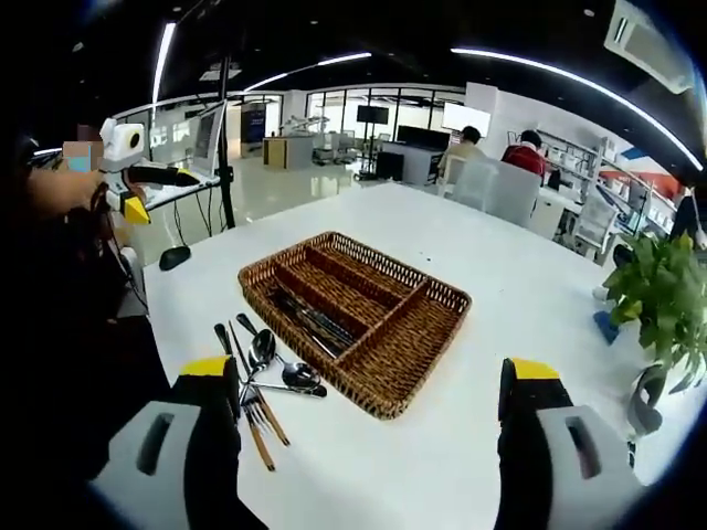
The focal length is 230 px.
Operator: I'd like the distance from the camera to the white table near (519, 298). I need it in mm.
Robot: ~464 mm
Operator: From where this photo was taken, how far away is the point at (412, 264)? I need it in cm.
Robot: ~55.4 cm
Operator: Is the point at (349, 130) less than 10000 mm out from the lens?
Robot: yes
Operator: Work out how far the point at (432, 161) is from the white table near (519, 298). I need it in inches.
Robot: ~168.4 in
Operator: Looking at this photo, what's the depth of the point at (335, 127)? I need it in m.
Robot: ~5.780 m
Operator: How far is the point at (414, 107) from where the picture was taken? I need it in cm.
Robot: ~495.2 cm
